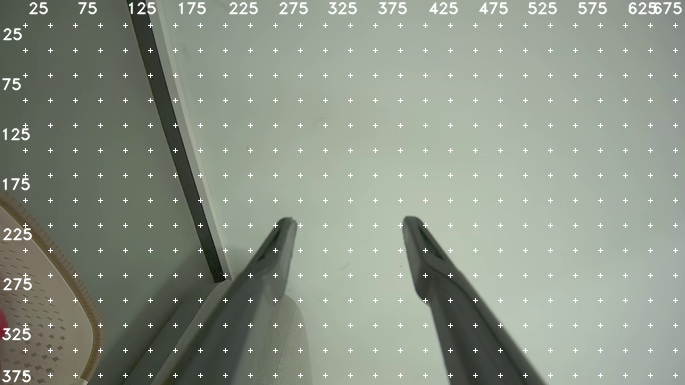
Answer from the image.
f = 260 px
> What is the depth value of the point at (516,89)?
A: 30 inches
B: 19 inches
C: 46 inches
B
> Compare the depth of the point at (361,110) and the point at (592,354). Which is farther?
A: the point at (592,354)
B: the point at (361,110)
A
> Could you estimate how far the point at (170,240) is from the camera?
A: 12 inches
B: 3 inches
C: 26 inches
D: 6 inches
C
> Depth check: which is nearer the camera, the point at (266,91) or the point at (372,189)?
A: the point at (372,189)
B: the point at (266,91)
B
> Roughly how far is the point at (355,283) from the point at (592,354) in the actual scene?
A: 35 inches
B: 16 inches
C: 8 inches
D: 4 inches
A
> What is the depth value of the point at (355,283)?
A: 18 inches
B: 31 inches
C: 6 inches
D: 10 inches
B
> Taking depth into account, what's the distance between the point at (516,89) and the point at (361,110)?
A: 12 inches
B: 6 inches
A
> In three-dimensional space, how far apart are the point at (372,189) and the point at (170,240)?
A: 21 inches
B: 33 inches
A
